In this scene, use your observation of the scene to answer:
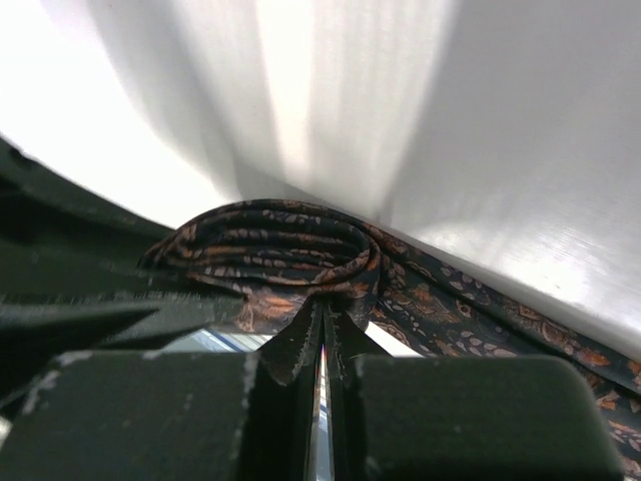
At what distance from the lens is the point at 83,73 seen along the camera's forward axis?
0.640 ft

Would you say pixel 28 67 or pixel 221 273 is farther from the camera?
pixel 28 67

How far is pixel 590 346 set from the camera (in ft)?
0.41

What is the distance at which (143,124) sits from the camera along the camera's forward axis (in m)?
0.20

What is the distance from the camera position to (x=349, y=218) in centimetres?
14.8

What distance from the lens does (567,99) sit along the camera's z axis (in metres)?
0.08

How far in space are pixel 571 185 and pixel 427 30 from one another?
49mm

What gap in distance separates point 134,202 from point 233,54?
7.15 inches

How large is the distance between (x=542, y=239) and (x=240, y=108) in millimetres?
109

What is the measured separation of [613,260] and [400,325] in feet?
0.25

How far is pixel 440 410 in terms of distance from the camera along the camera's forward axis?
35mm

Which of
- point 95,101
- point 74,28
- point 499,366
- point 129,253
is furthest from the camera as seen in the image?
point 95,101

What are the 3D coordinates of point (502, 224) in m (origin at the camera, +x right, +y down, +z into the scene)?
(0.051, -0.007, 0.115)

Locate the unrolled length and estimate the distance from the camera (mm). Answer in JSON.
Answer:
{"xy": [482, 311], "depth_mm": 135}

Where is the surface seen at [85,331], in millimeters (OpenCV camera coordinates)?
(-80, 27, 136)

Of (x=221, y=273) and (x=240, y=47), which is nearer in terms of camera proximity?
(x=240, y=47)

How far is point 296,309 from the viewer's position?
0.494 ft

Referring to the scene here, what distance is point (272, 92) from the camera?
132mm
